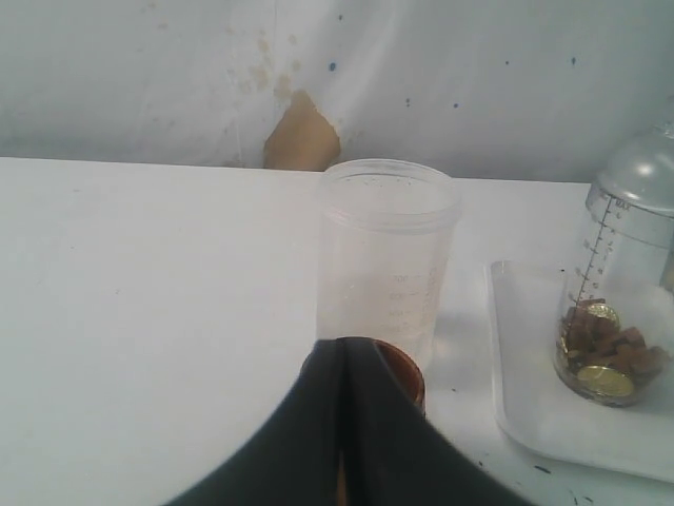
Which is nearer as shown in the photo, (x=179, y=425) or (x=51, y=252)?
(x=179, y=425)

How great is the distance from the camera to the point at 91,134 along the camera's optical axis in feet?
2.598

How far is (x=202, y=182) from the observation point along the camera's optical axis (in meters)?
0.693

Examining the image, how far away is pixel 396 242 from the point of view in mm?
320

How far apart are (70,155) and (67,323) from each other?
0.468 meters

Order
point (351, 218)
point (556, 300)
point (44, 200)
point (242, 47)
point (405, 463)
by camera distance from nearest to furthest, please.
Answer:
1. point (405, 463)
2. point (351, 218)
3. point (556, 300)
4. point (44, 200)
5. point (242, 47)

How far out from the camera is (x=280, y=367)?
0.392 metres

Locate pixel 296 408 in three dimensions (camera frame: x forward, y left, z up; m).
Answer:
(0.085, 0.006, -0.029)

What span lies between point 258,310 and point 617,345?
27.6 centimetres

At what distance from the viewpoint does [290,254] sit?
541 millimetres

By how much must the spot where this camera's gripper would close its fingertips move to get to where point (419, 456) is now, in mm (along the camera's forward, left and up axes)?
(-49, -10, 1)

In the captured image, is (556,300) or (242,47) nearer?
(556,300)

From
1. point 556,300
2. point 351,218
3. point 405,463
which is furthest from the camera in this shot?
point 556,300

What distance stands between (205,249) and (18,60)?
1.456 feet

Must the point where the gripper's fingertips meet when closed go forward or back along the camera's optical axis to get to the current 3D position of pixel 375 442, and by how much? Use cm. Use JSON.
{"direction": "back", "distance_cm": 4.4}

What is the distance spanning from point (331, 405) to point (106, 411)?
0.315 metres

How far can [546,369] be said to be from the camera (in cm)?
40.3

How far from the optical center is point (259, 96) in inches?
30.64

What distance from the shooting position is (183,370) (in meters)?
0.383

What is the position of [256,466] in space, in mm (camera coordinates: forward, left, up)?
(68, 10, -31)

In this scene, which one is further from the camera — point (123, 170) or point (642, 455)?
point (123, 170)

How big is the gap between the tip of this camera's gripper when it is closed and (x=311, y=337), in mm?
310

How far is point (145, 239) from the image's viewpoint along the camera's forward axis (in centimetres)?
54.9

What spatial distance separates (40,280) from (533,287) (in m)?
0.460

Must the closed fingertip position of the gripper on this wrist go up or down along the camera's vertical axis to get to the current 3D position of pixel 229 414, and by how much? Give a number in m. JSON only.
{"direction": "down", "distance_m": 0.092}

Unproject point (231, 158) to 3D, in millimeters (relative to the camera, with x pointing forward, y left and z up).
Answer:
(826, 166, 113)
